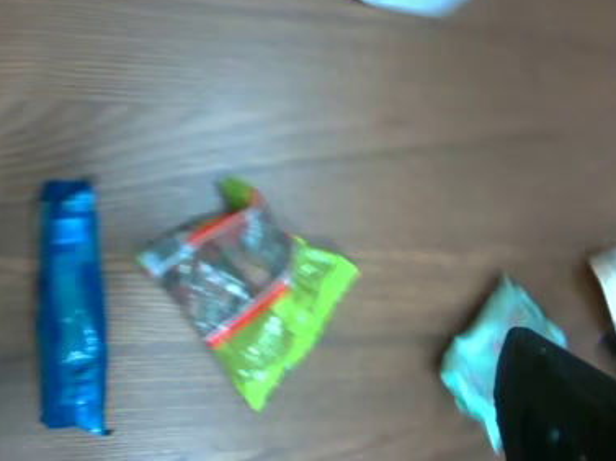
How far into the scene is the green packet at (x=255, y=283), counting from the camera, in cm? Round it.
40 cm
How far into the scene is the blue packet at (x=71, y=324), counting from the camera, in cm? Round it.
38 cm
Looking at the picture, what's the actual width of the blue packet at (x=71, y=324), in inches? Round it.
2 in
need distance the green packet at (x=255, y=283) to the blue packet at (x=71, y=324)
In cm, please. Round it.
14 cm
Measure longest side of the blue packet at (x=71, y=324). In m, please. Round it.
0.18 m
